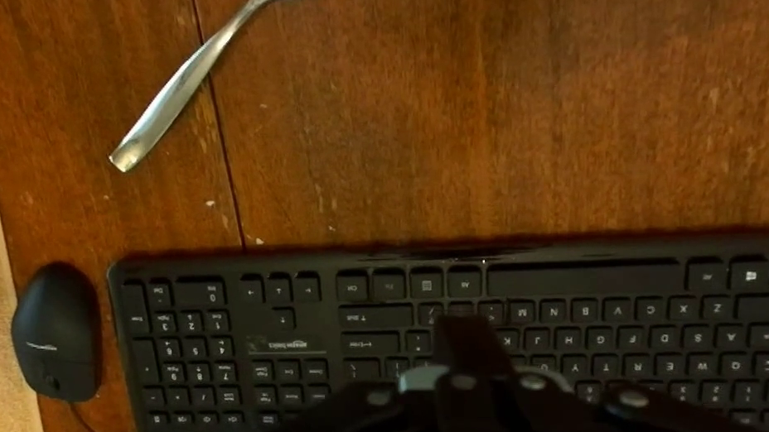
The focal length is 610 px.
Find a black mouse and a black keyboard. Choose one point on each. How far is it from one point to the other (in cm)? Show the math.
Black mouse: pixel (57, 330), depth ≈ 42.0 cm
Black keyboard: pixel (302, 344), depth ≈ 41.3 cm
Difference across the image ≈ 17.0 cm
Depth difference = 42.0 - 41.3 = 0.7 cm
Distance = sqrt(difference across the image^2 + depth difference^2) = sqrt(17.0^2 + 0.7^2) = 17.0 cm
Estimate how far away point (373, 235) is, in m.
0.395
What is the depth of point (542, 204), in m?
0.374
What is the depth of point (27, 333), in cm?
42.0
